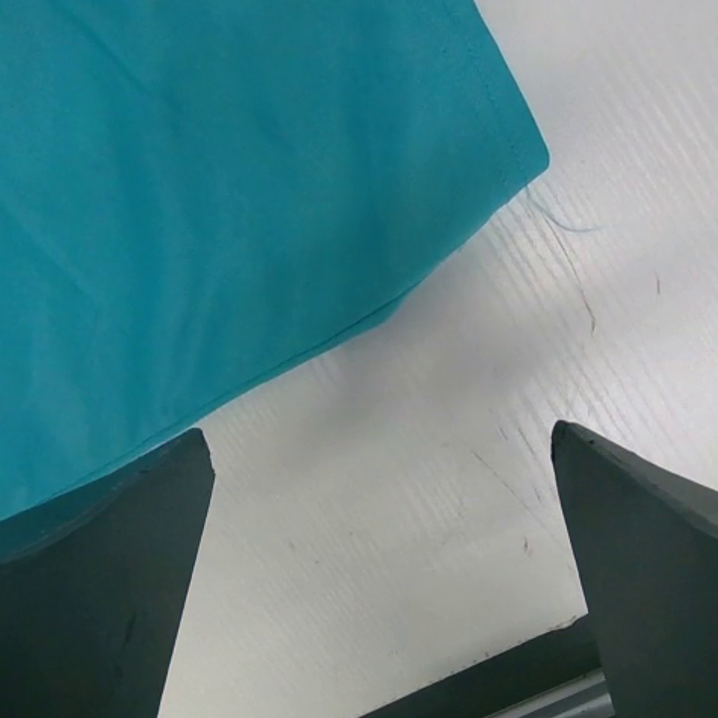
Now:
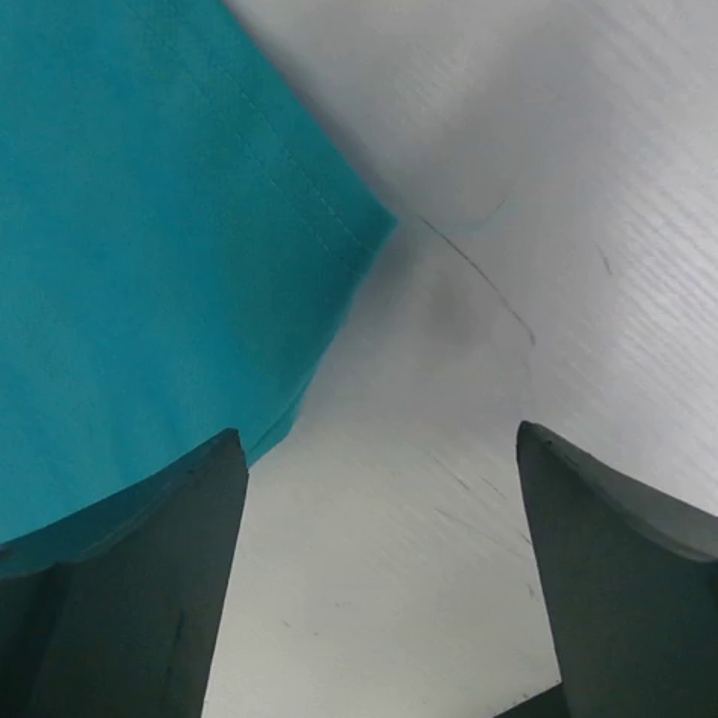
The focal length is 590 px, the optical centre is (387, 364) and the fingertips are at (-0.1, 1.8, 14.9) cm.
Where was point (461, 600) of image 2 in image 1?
[468, 544]
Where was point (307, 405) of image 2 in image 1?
[402, 308]
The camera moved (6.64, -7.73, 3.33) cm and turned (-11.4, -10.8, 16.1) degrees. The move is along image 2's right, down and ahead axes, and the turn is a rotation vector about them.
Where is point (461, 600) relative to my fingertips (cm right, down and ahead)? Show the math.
Match in image 1: (468, 544)
Lens distortion: small
With the camera's turn undone = (468, 544) rotated by (11.4, 10.8, -16.1) degrees = (611, 383)
Parallax in y = 383 - 600 = -217 px
Pixels from centre = 383 - 364 = 19 px
Depth = (focal length × move down - pixels from centre × move ahead) / parallax = (590 × (-7.73) - 19 × 3.33) / (-217) = (-4560.7 - 63.27) / (-217) = -4623.97 / (-217) = 21.3 cm
Right of the camera = (x - centre x) × depth / focal length = (461 - 387) × 21.3 / 590 = 2.7 cm
Down from the camera = (y - centre y) × depth / focal length = (600 - 364) × 21.3 / 590 = 8.5 cm
Offset = (right, down, depth) - fingertips = (2.7, 8.5, 21.3) - (-0.1, 1.8, 14.9) = (2.8, 6.7, 6.4) cm
If I closed now, would that point be between the fingertips? no
